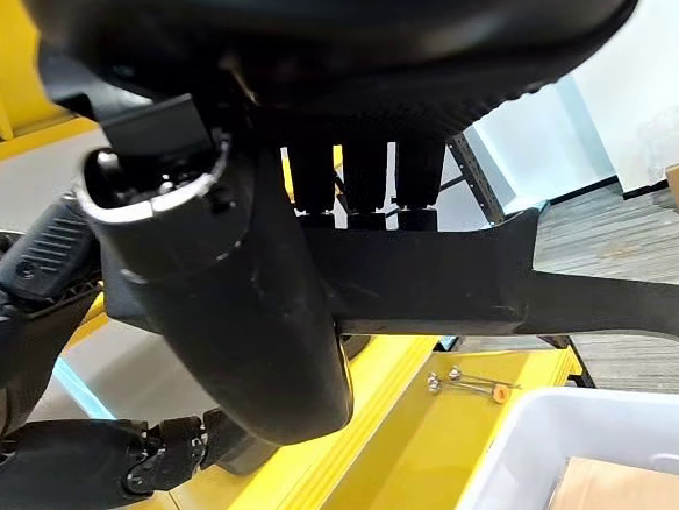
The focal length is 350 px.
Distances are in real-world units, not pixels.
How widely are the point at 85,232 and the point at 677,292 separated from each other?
8.02 inches

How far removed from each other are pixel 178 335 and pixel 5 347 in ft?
0.37

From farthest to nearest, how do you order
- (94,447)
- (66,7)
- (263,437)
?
(94,447) > (263,437) > (66,7)

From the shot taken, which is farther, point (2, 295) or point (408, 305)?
point (2, 295)

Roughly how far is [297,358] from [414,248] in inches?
1.56

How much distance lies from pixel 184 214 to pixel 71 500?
176 millimetres

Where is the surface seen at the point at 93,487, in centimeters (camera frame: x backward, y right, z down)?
(-15.3, -11.3, 10.7)

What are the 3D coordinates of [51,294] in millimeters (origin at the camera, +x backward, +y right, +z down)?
(-125, -105, 14)

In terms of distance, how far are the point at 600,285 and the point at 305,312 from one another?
0.09 m

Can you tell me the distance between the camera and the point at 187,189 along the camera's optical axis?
51mm

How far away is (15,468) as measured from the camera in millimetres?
142

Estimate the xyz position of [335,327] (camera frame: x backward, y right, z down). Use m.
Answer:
(-0.079, -0.001, 0.017)

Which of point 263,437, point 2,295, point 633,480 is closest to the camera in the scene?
point 263,437

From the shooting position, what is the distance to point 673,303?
4.36 inches

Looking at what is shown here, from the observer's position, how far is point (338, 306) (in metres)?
0.08

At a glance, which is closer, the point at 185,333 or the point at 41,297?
the point at 185,333

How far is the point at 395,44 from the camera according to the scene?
0.05m

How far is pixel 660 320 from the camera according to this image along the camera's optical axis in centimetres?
10.8

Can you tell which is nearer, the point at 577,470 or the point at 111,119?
the point at 111,119

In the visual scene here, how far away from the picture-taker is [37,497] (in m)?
0.14

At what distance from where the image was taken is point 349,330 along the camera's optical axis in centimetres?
8.2

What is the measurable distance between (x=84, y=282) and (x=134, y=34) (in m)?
0.12

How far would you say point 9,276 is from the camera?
11.9 cm
